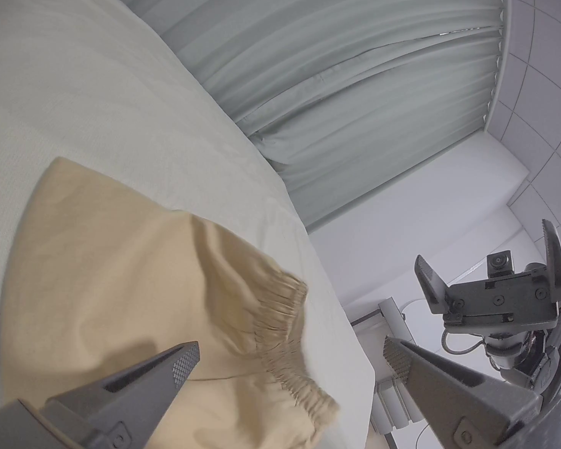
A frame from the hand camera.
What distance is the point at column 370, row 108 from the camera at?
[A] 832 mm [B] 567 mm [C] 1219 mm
C
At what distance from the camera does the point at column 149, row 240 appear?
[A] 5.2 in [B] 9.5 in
A
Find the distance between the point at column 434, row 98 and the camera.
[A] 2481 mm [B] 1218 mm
B
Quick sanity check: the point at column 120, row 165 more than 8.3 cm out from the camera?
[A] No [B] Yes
B
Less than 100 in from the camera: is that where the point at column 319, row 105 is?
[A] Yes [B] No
A
